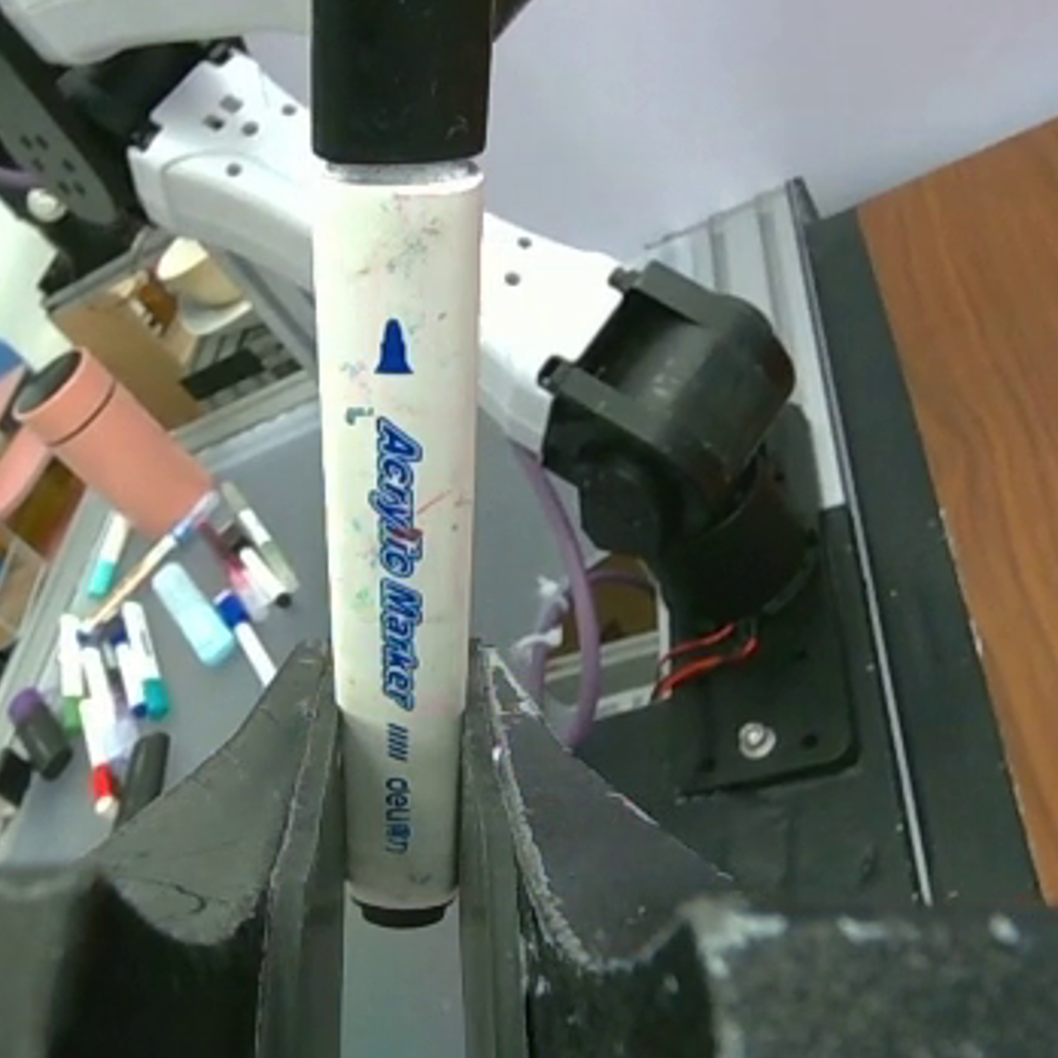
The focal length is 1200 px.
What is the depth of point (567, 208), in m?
0.73
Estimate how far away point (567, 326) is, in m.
0.42
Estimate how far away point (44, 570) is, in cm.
235.6
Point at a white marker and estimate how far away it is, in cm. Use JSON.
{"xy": [396, 229], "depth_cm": 8.8}
